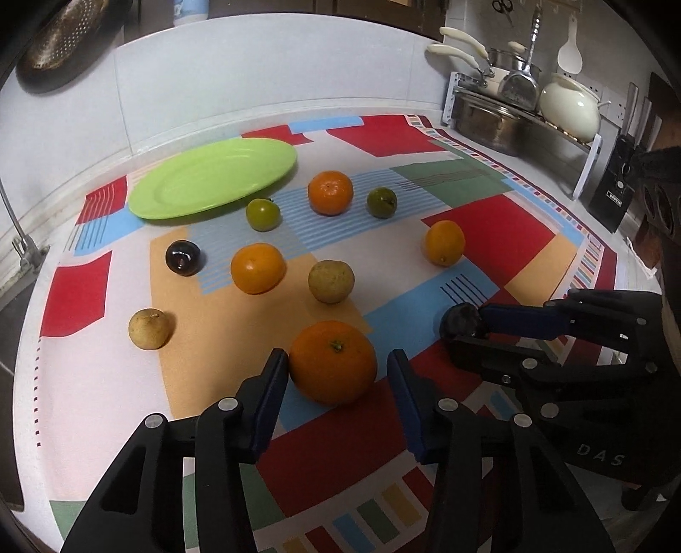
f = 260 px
1. For someone standing behind the camera and facing the same way, is the big orange at (332, 360) to their left or right of the yellowish-brown fruit at (150, 327)?
Right.
2. If the yellowish-brown fruit at (150, 327) and the big orange at (332, 360) were accidentally swapped, on which side of the yellowish-brown fruit at (150, 327) would the big orange at (332, 360) then be, left or right?
Left.
3. If this photo were printed across a two-page spread, which page would the lime-green plate at (207, 177) be on, right or left?
Left.
